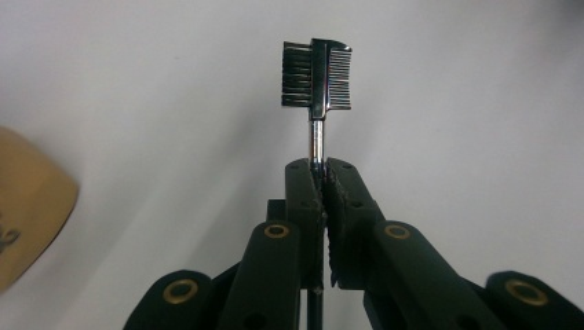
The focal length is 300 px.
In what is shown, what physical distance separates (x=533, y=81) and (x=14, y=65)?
0.988ft

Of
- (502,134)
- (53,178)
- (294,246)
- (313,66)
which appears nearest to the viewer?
(294,246)

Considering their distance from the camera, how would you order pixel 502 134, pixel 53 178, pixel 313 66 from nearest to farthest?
1. pixel 313 66
2. pixel 53 178
3. pixel 502 134

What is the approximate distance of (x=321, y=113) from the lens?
94 millimetres

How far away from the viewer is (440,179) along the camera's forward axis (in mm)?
155

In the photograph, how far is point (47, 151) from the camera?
6.45 inches

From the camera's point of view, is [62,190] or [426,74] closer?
[62,190]

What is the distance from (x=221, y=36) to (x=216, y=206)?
0.10 m

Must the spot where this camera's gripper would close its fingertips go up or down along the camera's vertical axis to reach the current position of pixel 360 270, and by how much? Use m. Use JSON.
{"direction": "down", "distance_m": 0.021}

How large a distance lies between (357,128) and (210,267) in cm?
10.5

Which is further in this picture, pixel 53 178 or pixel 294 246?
pixel 53 178

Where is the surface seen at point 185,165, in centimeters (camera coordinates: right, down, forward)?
(-5.7, 0.0, 16.0)

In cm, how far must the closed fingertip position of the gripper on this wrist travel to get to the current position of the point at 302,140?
5.2

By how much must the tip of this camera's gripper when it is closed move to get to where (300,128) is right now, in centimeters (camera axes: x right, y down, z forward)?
(-0.5, -2.7, 5.0)

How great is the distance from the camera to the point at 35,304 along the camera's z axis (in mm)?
145

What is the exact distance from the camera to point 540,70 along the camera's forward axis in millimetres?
168

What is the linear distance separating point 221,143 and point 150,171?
0.04m

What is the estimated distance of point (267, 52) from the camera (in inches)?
6.86

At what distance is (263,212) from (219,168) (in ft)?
0.11

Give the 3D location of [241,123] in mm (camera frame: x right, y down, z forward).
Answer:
(-28, -23, 165)

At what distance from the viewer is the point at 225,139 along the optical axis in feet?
0.53

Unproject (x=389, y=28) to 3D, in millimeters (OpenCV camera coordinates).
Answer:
(57, -81, 176)

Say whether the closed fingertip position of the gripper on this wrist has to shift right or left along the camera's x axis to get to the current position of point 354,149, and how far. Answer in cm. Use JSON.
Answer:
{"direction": "right", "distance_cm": 2.4}

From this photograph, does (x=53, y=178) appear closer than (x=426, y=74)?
Yes

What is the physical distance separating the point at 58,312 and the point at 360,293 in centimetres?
14.6

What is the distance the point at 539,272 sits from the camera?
143mm

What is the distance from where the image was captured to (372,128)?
0.532 ft
